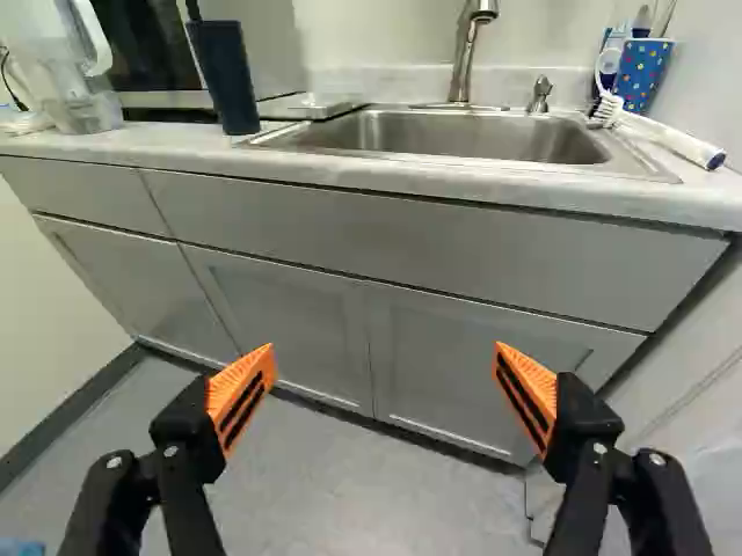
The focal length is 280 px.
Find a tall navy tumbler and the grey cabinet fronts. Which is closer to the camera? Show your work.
Tall navy tumbler: at (226, 79), depth ≈ 47.4 cm
Grey cabinet fronts: at (464, 353), depth ≈ 55.2 cm
Compare the depths: 47.4 < 55.2
Closer: tall navy tumbler
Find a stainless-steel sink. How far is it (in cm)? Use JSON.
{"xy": [441, 136], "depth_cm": 74.0}
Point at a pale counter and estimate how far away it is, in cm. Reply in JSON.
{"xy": [383, 176], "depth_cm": 37.8}
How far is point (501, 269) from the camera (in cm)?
40.8
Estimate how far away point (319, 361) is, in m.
0.761
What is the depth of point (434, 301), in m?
0.489
